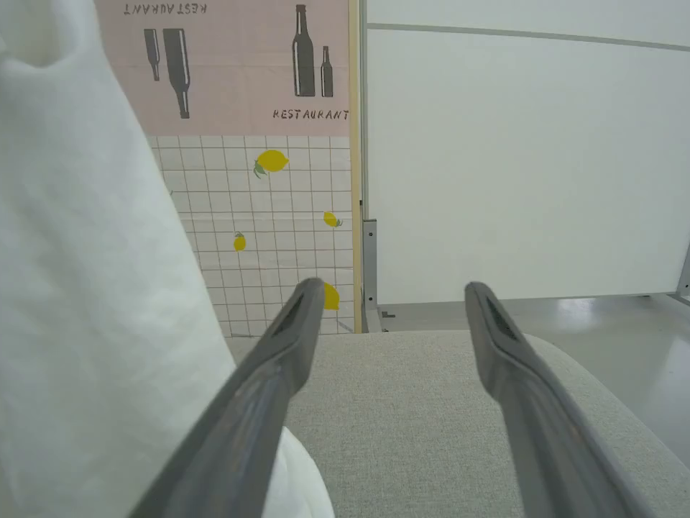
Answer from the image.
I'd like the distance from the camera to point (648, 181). 100.0 cm.
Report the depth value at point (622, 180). 100.3 cm.
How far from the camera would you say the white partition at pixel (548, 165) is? 99.7 cm.
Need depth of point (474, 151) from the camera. 99.3 cm.
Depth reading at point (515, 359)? 7.5 cm.
